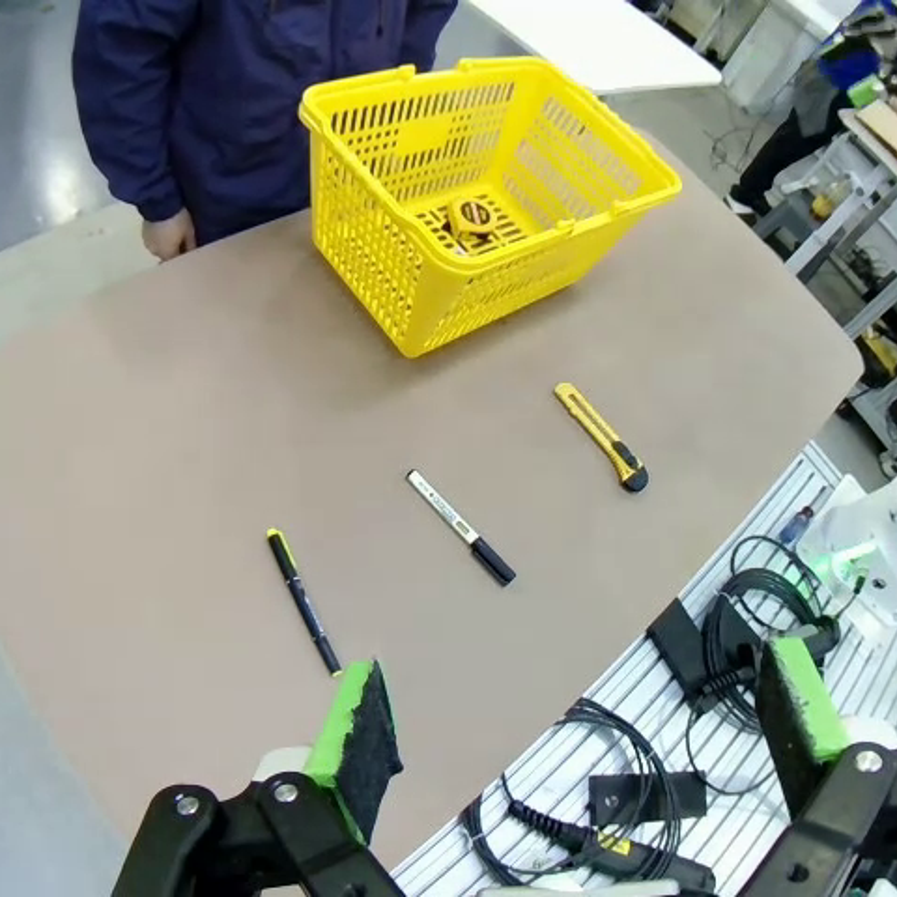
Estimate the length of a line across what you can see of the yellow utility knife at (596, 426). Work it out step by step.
Real size: about 14.1 cm
Edges: (566, 384), (642, 488)
Size in pixels = sqrt((642 - 566)^2 + (488 - 384)^2) = 129 px
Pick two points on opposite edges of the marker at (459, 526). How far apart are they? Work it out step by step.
Real size: about 13.7 cm
Edges: (408, 472), (511, 582)
Size in pixels = sqrt((511 - 408)^2 + (582 - 472)^2) = 151 px
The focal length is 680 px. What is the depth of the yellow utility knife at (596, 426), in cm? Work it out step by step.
Depth = focal length * real size / size in pixels = 680 * 14.1 / 129 = 74.3 cm
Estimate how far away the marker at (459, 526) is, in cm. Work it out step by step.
Depth = focal length * real size / size in pixels = 680 * 13.7 / 151 = 61.7 cm
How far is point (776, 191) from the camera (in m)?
2.817
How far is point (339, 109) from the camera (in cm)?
57.6
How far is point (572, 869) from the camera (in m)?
0.618
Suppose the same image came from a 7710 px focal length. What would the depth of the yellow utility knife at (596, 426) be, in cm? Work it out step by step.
Depth = focal length * real size / size in pixels = 7710 * 14.1 / 129 = 842.7 cm
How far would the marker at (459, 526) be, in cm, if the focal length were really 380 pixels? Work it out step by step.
Depth = focal length * real size / size in pixels = 380 * 13.7 / 151 = 34.5 cm
